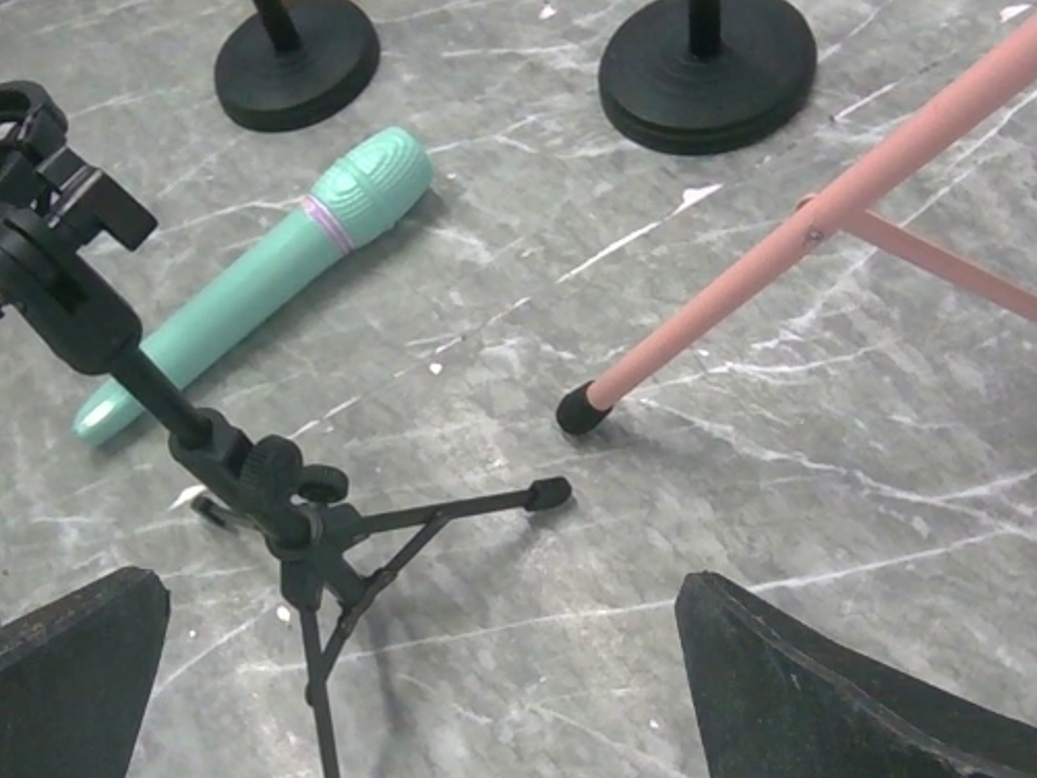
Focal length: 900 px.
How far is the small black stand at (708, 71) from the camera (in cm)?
46.9
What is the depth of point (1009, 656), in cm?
33.8
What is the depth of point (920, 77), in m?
0.464
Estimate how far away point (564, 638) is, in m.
0.381
